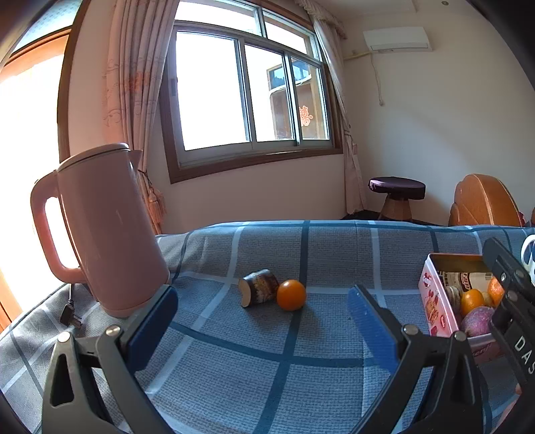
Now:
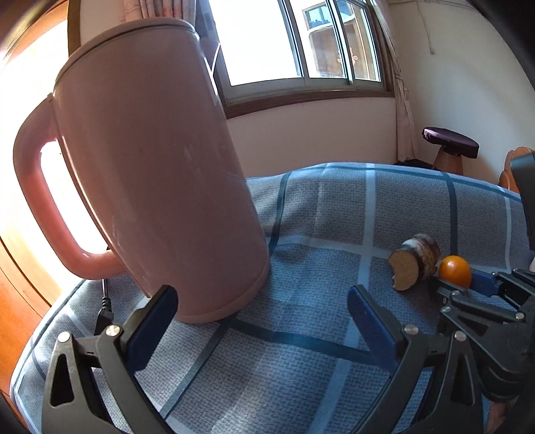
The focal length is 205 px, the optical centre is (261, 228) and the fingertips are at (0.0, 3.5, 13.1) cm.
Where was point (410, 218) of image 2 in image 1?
[263, 256]
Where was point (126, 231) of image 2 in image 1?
[92, 263]
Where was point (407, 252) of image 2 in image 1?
[246, 281]
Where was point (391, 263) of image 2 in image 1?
[240, 288]
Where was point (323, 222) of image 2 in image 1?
[204, 262]
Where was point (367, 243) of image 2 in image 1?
[230, 275]
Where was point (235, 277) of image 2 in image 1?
[142, 289]
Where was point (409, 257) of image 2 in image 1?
[246, 284]
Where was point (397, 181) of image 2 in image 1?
[257, 232]
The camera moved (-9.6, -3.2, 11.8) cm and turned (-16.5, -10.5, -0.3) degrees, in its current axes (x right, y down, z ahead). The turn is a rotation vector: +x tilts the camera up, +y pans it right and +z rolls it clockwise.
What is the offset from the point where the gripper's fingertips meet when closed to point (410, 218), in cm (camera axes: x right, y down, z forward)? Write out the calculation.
In image 1: (263, 256)
Lens distortion: too large to triangulate
Estimated depth ≈ 16.8 cm
Right of the camera ≈ 15.1 cm
Down from the camera ≈ -1.0 cm
Offset = (right, down, depth) - fingertips = (15.1, -1.0, 16.8) - (0.0, 3.5, 13.1) = (15.1, -4.5, 3.7) cm
Would closing now pinch that exact spot? no
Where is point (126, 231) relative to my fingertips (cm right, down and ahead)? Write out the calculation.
In image 1: (92, 263)
Lens distortion: too large to triangulate
Estimated depth ≈ 11.4 cm
Right of the camera ≈ -8.9 cm
Down from the camera ≈ 0.2 cm
Offset = (right, down, depth) - fingertips = (-8.9, 0.2, 11.4) - (0.0, 3.5, 13.1) = (-8.9, -3.3, -1.7) cm
Would closing now pinch that exact spot? no
